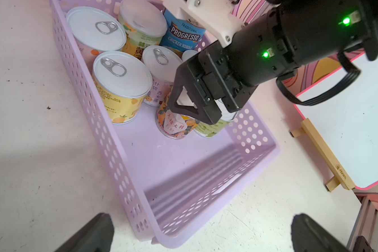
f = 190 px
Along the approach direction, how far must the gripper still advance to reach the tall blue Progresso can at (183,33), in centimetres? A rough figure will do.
~29 centimetres
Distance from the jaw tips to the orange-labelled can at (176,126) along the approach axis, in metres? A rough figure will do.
~0.19 metres
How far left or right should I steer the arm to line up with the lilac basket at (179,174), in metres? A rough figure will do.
left 0.03 metres
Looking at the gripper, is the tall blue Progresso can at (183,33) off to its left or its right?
left
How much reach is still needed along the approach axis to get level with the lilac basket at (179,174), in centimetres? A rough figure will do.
~16 centimetres
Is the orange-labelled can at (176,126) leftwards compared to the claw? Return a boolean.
true
